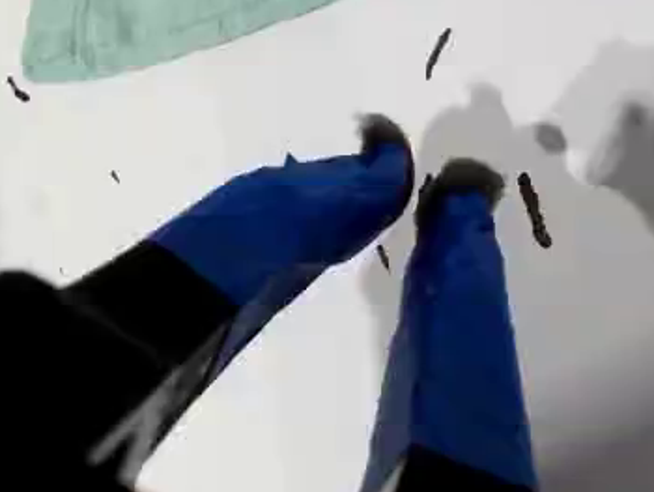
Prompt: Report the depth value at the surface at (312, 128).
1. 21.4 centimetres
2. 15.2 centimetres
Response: 1. 21.4 centimetres

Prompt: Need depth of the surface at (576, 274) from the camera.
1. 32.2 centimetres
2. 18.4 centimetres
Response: 2. 18.4 centimetres

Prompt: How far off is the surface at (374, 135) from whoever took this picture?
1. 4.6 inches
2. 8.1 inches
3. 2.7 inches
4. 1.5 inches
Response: 2. 8.1 inches

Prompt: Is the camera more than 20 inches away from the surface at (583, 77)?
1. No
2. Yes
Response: 1. No

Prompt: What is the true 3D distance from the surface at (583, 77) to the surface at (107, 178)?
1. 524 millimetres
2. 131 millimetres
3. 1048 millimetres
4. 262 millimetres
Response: 2. 131 millimetres

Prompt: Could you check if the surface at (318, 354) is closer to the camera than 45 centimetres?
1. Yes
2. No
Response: 1. Yes

